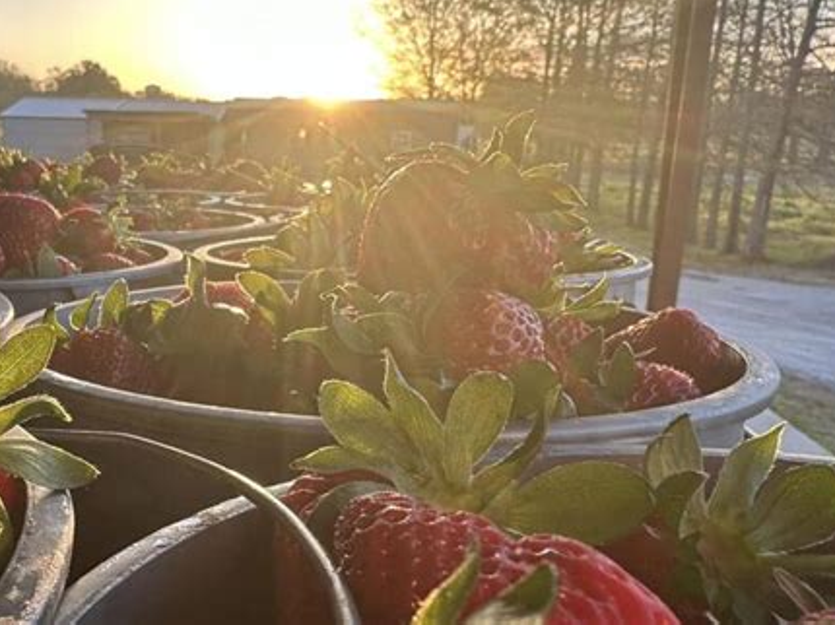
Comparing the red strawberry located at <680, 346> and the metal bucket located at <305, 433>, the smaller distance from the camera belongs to the metal bucket.
